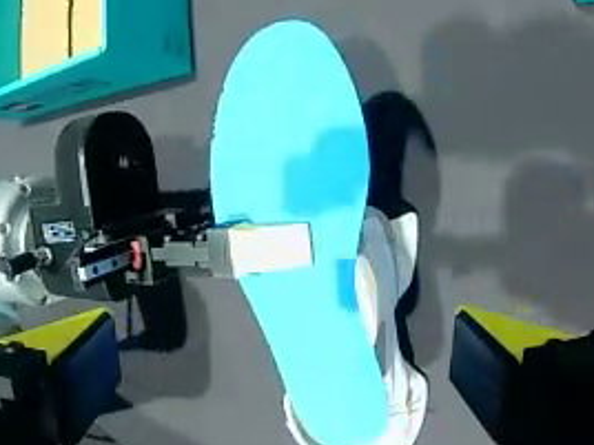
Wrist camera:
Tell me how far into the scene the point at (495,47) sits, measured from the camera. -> 37.1 centimetres
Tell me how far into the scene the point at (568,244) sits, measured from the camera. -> 36.8 centimetres
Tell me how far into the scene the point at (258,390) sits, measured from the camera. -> 52.4 centimetres
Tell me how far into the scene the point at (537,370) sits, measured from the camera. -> 8.0 centimetres
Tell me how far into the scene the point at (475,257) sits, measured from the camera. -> 40.6 centimetres
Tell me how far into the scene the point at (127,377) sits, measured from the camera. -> 61.8 centimetres
